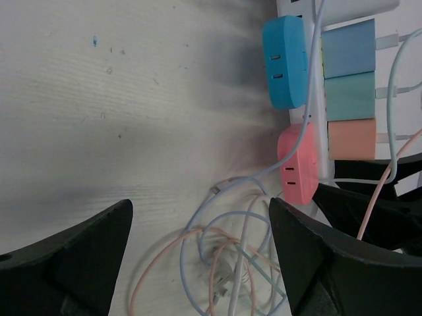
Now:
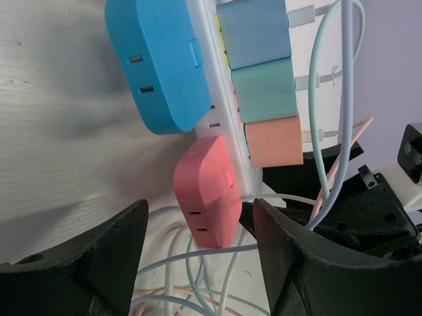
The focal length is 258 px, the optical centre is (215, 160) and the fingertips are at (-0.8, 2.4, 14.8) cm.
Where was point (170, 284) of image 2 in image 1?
[245, 237]
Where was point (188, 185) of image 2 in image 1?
[287, 149]
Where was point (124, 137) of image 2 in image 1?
[239, 116]
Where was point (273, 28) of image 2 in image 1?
[363, 49]
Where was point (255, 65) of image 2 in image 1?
[344, 76]
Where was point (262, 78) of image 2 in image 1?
[347, 84]
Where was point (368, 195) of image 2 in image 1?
out of view
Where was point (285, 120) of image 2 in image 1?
[363, 121]
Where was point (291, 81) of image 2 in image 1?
[372, 90]
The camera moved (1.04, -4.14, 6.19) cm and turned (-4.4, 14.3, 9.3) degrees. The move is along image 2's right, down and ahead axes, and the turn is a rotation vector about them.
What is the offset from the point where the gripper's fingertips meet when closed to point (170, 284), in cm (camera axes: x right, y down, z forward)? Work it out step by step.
Same point in image 1: (245, 237)
Lens distortion: small
With the camera's turn undone = (245, 237) rotated by (4.4, -14.3, -9.3) degrees = (191, 215)
Shift in y = 215 - 284 = -69 px
Pixels from centre = 215 - 160 = 55 px
Depth = (focal length × move down - pixels from centre × move ahead) / shift = (258 × (-4.14) - 55 × 6.19) / (-69) = (-1068.12 - 340.45) / (-69) = -1408.57 / (-69) = 20.4 cm
Right of the camera = (x - centre x) × depth / focal length = (170 - 215) × 20.4 / 258 = -3.6 cm
Down from the camera = (y - centre y) × depth / focal length = (284 - 160) × 20.4 / 258 = 9.8 cm
From the fingertips = (right, down, depth) - fingertips = (-3.6, 9.8, 20.4) - (-0.8, 2.4, 14.8) = (-2.8, 7.4, 5.6) cm
Would closing now pinch that exact spot? no
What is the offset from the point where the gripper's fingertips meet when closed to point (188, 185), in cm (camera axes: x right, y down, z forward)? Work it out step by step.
Same point in image 1: (287, 149)
Lens distortion: small
With the camera's turn undone = (287, 149) rotated by (4.4, -14.3, -9.3) degrees = (217, 124)
Shift in y = 124 - 185 = -61 px
Pixels from centre = 124 - 160 = -36 px
Depth = (focal length × move down - pixels from centre × move ahead) / shift = (258 × (-4.14) - (-36) × 6.19) / (-61) = (-1068.12 - (-222.84)) / (-61) = -845.28 / (-61) = 13.9 cm
Right of the camera = (x - centre x) × depth / focal length = (188 - 215) × 13.9 / 258 = -1.5 cm
Down from the camera = (y - centre y) × depth / focal length = (185 - 160) × 13.9 / 258 = 1.3 cm
From the fingertips = (right, down, depth) - fingertips = (-1.5, 1.3, 13.9) - (-0.8, 2.4, 14.8) = (-0.7, -1.1, -0.9) cm
Would closing now pinch that exact spot? maybe
